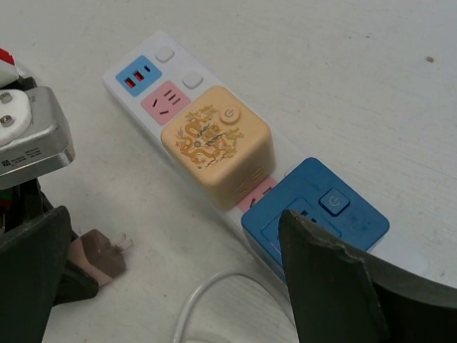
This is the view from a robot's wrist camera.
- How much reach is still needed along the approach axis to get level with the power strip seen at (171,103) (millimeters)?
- about 179 mm
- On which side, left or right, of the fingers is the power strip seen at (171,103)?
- left
